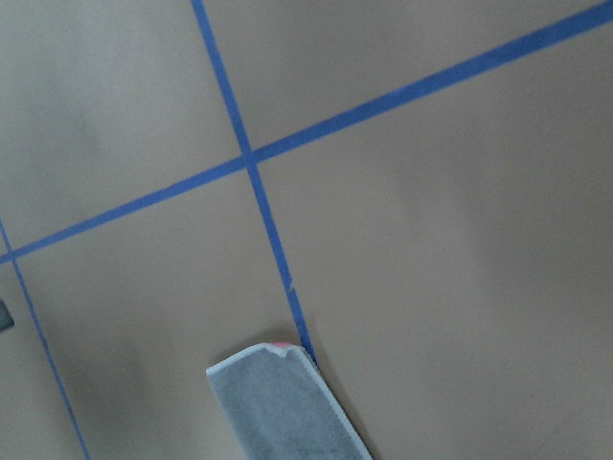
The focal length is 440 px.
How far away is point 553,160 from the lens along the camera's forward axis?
0.246m

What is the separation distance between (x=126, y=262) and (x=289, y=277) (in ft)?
0.631

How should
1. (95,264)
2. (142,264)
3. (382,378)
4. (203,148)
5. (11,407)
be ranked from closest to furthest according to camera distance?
(382,378) < (203,148) < (142,264) < (95,264) < (11,407)

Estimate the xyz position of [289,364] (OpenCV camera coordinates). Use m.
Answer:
(-0.014, 0.112, 0.364)

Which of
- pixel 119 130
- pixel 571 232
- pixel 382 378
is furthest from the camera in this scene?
pixel 119 130

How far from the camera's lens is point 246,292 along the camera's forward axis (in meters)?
0.377

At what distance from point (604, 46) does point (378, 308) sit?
0.204 metres

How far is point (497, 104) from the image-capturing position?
25.3cm

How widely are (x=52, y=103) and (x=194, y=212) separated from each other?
205 millimetres

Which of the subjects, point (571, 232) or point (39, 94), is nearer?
point (571, 232)

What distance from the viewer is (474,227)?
0.275m

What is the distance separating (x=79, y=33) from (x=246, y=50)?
0.190 meters

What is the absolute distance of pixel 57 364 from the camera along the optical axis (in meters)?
0.559

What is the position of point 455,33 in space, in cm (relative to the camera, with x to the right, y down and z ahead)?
(8.6, -11.3, 25.4)

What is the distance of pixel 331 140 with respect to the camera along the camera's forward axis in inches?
12.09

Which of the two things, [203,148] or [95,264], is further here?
[95,264]

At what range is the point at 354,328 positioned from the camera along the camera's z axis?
33.3 cm

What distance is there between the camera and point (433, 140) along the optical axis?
27.4 cm

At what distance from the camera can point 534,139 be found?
0.248 meters

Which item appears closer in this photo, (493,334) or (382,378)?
(493,334)

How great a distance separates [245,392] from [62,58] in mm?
359

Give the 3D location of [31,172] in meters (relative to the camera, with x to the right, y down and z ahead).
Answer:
(-0.307, -0.062, 0.492)

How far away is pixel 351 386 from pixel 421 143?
0.194 m
